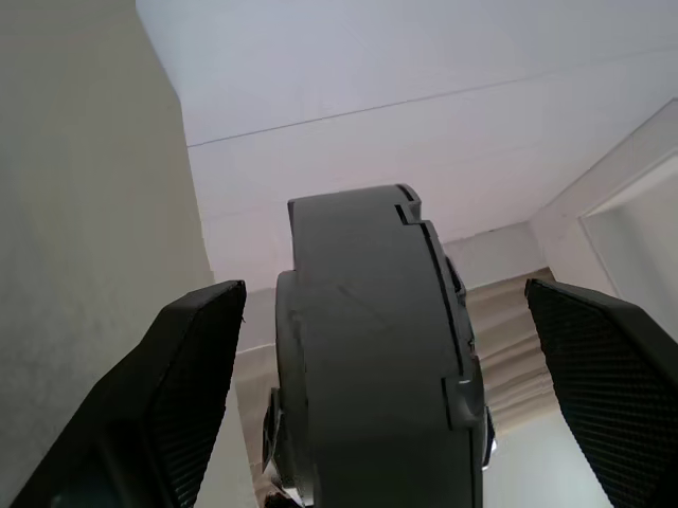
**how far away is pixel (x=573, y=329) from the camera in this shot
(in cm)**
Depth: 8.2 cm.

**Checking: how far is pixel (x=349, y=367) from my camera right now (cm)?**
I'd say 7.7 cm.

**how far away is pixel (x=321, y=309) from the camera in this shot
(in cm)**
8.6 cm or so.

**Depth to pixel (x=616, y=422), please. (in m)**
Approximately 0.070 m.

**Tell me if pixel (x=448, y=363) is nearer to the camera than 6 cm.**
Nope.

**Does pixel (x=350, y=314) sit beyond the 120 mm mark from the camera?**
Nope.

